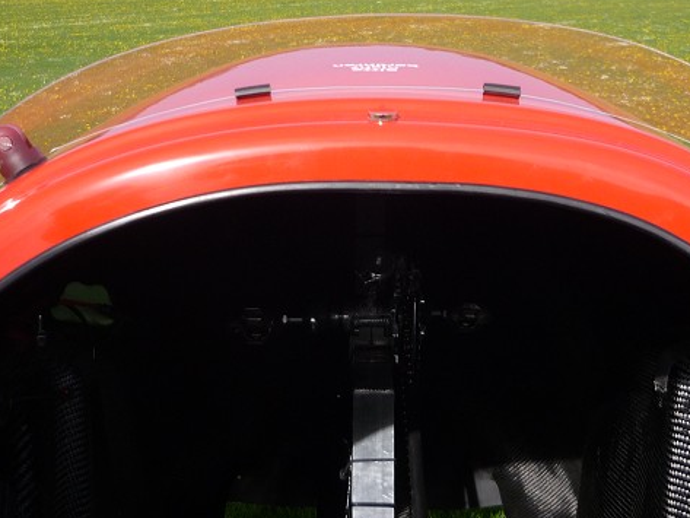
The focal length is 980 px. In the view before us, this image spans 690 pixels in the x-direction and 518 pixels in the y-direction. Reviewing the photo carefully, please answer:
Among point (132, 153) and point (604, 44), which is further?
point (604, 44)

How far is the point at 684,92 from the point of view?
2351 mm

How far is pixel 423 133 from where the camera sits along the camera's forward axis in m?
1.40

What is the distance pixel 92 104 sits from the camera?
230 centimetres

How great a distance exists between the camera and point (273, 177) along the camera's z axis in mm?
1379

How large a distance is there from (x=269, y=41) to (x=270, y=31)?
13 centimetres

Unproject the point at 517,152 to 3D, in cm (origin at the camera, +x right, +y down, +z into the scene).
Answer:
(24, -15, 137)

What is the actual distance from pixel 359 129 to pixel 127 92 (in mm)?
1138

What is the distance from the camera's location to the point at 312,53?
2447 millimetres

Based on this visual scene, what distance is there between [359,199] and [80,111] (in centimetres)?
69

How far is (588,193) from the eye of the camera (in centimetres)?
136

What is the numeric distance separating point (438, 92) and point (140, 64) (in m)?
1.10

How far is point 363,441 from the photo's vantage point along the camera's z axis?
1.76m

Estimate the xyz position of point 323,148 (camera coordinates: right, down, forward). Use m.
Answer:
(-0.03, -0.16, 1.38)

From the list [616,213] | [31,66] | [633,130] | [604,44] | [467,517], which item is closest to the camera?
[616,213]

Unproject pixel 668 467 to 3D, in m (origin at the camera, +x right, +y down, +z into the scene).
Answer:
(0.60, 0.39, 1.81)

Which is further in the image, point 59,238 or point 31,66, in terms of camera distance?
point 31,66

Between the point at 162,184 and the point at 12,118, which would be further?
the point at 12,118

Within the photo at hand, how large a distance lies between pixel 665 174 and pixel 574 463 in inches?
48.2

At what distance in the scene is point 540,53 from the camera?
2577 mm

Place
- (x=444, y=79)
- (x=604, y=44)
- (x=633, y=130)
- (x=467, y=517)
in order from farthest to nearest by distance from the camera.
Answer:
1. (x=467, y=517)
2. (x=604, y=44)
3. (x=444, y=79)
4. (x=633, y=130)

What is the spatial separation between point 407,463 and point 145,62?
1271 millimetres

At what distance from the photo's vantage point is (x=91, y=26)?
3173 cm
